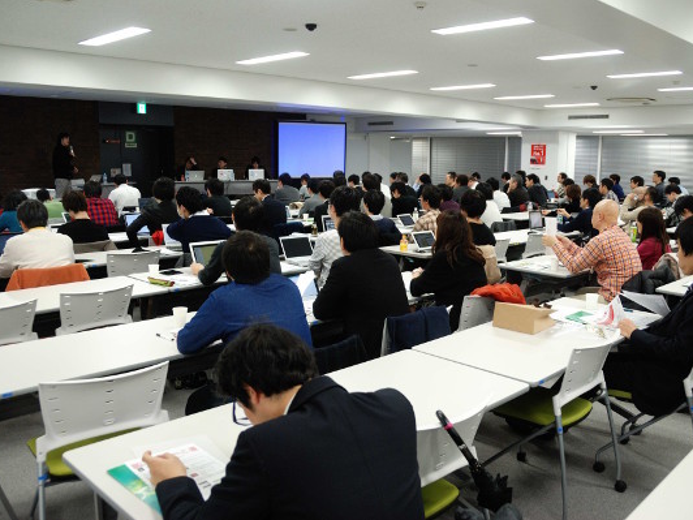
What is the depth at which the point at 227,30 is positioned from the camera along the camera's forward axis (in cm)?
696

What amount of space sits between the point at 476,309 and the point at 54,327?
2982 millimetres

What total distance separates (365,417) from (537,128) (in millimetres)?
16830

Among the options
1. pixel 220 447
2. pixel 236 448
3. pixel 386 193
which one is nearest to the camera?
pixel 236 448

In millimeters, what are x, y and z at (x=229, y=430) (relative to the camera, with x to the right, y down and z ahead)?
(-425, 621, 2295)

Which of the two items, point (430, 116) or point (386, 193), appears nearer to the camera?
point (386, 193)

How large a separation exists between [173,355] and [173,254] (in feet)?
10.5

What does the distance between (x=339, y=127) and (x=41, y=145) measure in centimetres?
773

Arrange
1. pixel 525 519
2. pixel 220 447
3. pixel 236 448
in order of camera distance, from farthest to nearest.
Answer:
1. pixel 525 519
2. pixel 220 447
3. pixel 236 448

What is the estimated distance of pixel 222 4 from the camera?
574cm

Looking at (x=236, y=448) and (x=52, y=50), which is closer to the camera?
(x=236, y=448)

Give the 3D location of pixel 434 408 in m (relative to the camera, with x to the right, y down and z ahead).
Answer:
(0.35, 0.59, 2.49)

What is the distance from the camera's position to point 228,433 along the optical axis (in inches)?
89.5

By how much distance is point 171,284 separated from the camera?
186 inches

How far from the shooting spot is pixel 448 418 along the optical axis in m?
2.24

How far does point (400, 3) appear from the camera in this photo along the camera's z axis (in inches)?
216

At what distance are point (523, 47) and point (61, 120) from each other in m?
9.88

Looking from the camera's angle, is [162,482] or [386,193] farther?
[386,193]

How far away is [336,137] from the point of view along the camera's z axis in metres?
17.5

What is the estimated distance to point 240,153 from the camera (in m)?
16.3

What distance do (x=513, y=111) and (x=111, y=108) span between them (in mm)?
9541

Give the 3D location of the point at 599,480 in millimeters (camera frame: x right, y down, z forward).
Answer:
(1416, 1231, 3518)

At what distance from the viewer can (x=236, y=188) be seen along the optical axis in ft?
43.8
